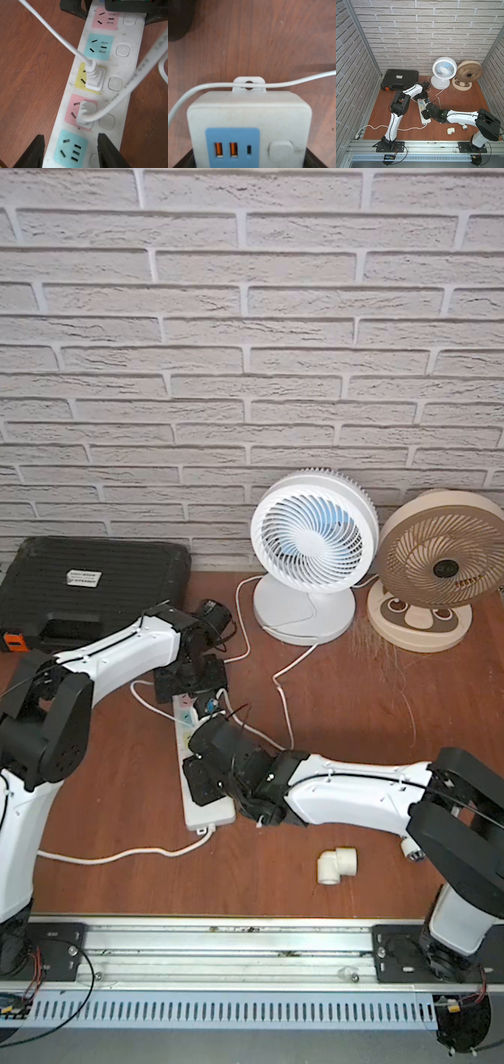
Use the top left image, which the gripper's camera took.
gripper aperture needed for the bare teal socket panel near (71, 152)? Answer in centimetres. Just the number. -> 3.3
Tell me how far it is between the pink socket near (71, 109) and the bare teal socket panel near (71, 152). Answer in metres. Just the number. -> 0.042
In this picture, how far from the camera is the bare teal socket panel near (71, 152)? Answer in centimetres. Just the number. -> 12.1
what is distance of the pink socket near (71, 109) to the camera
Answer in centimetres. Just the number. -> 13.2
